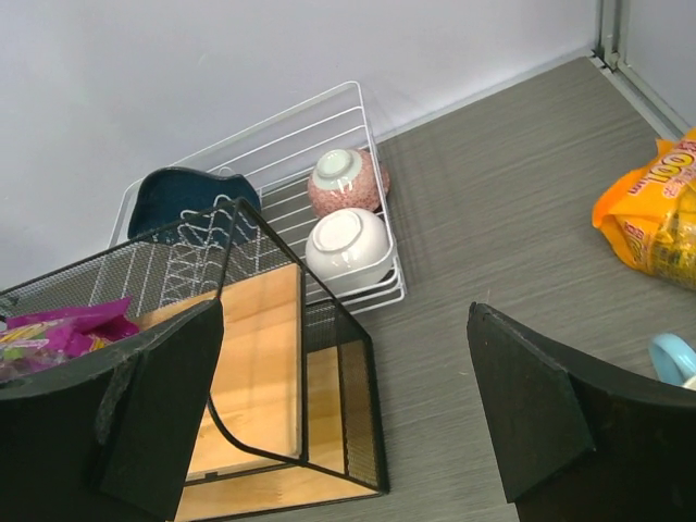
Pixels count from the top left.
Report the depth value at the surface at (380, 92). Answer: 62.6 cm or so.
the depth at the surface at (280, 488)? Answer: Depth: 41.3 cm.
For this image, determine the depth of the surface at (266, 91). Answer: Maybe 60.6 cm.
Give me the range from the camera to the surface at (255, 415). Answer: 28.9 cm from the camera.
